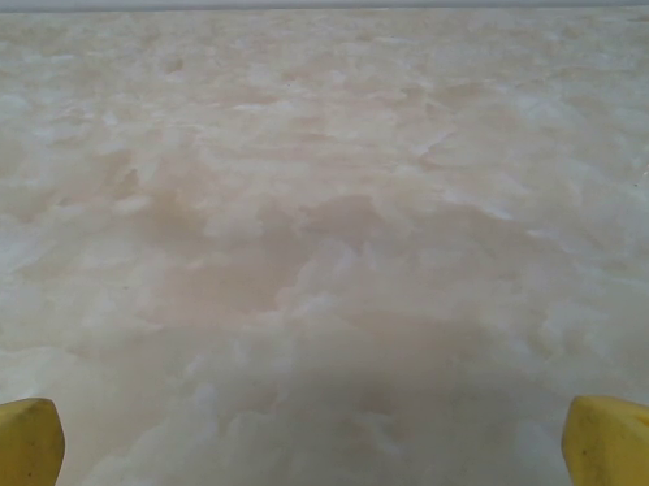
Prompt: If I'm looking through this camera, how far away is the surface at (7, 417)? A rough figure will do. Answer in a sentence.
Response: In camera coordinates, the surface at (7, 417) has a depth of 8 centimeters.

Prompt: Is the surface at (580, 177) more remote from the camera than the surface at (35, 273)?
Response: yes

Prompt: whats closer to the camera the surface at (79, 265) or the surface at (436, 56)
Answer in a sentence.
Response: Between the surface at (79, 265) and the surface at (436, 56), the lens is nearest to the surface at (79, 265).

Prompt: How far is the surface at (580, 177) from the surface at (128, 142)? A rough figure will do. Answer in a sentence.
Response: The estimated distance from the surface at (128, 142) to the surface at (580, 177) is 24 centimeters.

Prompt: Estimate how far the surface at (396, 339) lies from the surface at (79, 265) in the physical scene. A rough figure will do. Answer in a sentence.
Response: As the crow flies, the surface at (79, 265) to the surface at (396, 339) is 14 centimeters.

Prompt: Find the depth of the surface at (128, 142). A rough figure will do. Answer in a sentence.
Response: The scene depth at the surface at (128, 142) is 28 centimeters.

